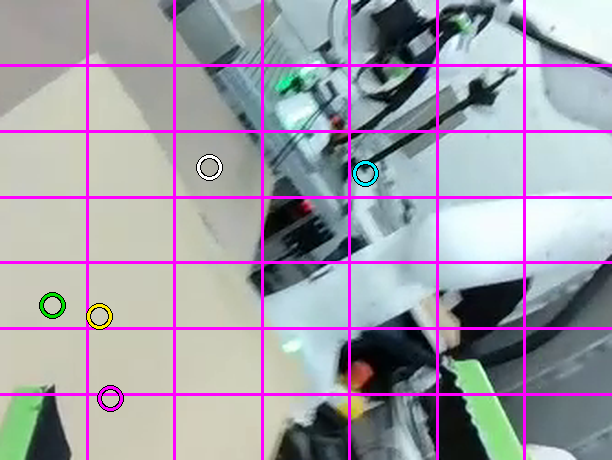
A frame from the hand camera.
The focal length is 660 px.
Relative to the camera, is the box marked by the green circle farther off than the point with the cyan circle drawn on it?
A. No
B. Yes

A

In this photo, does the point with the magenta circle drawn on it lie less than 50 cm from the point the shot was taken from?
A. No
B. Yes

B

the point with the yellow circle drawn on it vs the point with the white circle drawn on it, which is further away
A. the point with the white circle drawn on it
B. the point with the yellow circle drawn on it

A

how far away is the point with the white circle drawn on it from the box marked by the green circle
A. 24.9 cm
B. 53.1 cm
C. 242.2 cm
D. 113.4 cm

B

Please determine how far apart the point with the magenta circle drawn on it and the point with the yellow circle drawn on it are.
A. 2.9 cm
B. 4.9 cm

B

